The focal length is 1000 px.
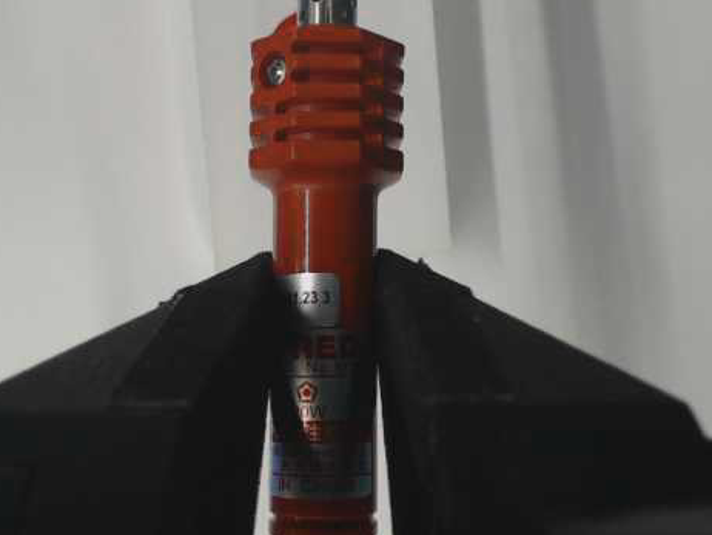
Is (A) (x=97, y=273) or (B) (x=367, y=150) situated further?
(A) (x=97, y=273)

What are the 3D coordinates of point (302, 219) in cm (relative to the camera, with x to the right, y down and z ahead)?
(-0.8, -0.7, 15.1)

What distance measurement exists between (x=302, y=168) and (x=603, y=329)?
4.95 inches

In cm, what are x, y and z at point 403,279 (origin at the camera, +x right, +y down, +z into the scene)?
(0.6, 0.2, 13.5)

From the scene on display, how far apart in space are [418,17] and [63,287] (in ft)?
0.356

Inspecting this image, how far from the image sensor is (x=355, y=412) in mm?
150

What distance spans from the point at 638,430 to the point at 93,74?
0.640 ft

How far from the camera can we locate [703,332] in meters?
0.251

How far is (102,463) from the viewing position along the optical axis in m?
0.074

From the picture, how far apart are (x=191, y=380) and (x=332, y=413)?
0.060m

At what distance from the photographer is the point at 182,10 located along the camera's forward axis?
0.792 feet

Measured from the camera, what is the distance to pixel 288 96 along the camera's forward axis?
148 millimetres

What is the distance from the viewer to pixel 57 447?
7.6 cm

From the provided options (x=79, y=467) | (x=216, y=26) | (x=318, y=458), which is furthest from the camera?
(x=216, y=26)

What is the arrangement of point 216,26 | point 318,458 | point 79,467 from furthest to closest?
point 216,26 → point 318,458 → point 79,467

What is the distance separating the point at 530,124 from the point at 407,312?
0.138 m

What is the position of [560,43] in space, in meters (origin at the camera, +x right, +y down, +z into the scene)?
(0.050, -0.054, 0.244)

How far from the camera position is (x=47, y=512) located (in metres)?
0.069

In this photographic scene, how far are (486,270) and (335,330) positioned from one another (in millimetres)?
105

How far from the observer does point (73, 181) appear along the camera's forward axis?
0.245 m

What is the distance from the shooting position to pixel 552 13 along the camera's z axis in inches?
9.57

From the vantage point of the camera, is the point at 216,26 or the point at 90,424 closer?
the point at 90,424

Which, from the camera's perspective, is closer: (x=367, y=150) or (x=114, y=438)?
(x=114, y=438)
